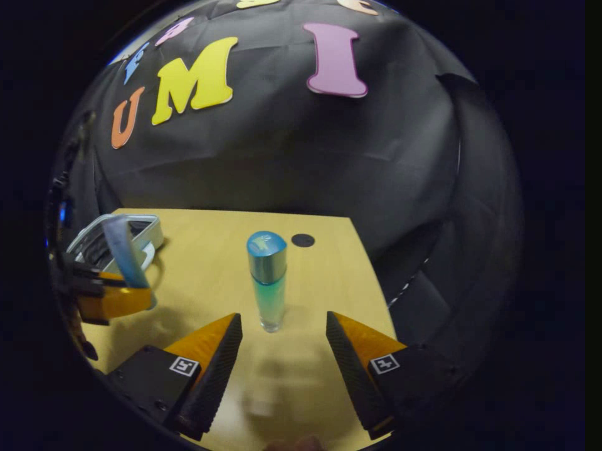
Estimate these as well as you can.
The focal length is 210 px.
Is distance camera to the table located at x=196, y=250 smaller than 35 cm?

No

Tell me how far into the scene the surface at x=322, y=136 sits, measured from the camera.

Maybe 54.3 cm.

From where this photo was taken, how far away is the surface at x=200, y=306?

The depth is 29.6 cm.

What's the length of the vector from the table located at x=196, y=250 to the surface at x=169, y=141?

It's about 46.0 cm.

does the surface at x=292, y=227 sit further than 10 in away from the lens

Yes

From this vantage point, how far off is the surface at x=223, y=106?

It's about 49.2 cm away.

